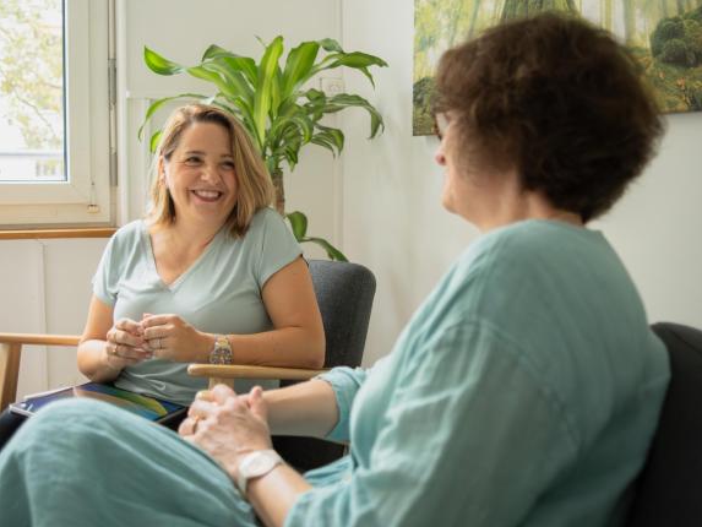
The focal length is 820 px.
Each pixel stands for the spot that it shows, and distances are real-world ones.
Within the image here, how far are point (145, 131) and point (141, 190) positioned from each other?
0.23 meters

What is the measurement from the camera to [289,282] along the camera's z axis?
78.1 inches

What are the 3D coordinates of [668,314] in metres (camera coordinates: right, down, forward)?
(0.67, 0.11, 1.74)

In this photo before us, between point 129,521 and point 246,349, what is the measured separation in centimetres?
88

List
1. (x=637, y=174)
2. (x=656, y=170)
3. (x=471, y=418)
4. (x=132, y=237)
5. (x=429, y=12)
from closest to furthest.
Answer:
(x=471, y=418)
(x=637, y=174)
(x=656, y=170)
(x=132, y=237)
(x=429, y=12)

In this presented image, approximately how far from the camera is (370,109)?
2.86m

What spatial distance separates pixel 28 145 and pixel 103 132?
279 mm

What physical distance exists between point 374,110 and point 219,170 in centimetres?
95

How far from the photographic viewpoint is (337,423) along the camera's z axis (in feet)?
4.82

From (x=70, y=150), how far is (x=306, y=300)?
5.14 ft

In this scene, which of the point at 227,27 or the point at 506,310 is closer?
the point at 506,310

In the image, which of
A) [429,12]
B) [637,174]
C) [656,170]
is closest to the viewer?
[637,174]

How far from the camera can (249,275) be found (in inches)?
78.8

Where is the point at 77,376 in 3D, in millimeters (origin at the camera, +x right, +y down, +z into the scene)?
(-1043, 433, 3111)

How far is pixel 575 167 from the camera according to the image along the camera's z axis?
37.9 inches

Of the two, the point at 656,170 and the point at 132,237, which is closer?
the point at 656,170

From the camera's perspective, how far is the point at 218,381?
1.80 metres

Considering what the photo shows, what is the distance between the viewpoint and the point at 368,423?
1.08 metres

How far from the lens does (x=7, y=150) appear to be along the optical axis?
3.05 m

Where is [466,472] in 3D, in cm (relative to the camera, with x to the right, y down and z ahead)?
(12, 21, 83)

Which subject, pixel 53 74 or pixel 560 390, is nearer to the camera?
pixel 560 390

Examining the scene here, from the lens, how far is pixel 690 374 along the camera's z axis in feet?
3.25

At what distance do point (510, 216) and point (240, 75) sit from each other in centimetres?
185
